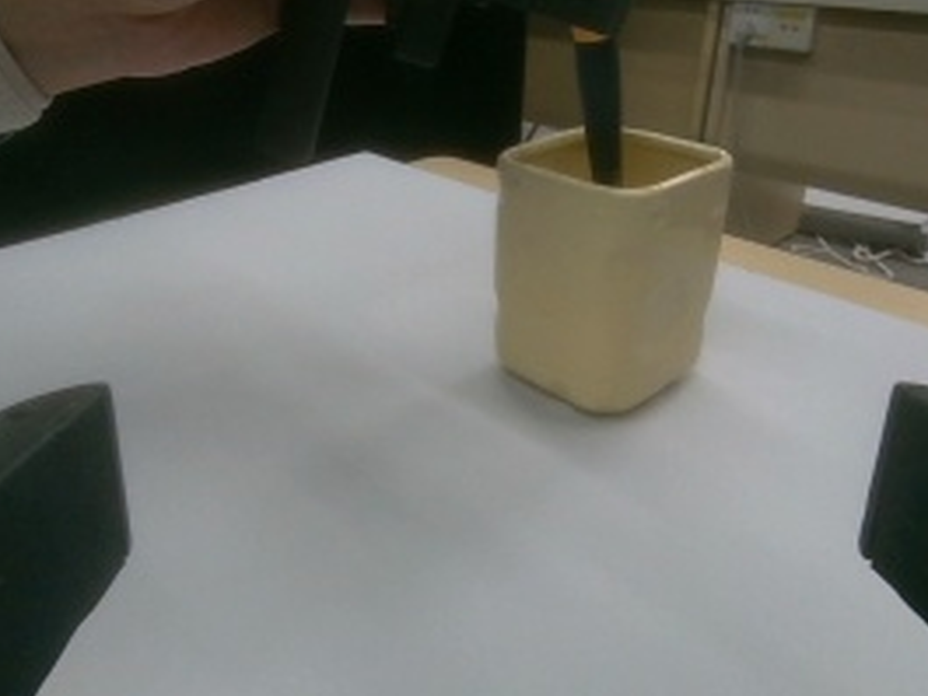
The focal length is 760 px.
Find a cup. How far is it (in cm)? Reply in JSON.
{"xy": [607, 250], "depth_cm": 30.4}
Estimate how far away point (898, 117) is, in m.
1.415
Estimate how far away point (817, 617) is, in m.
0.251
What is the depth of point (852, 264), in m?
2.007
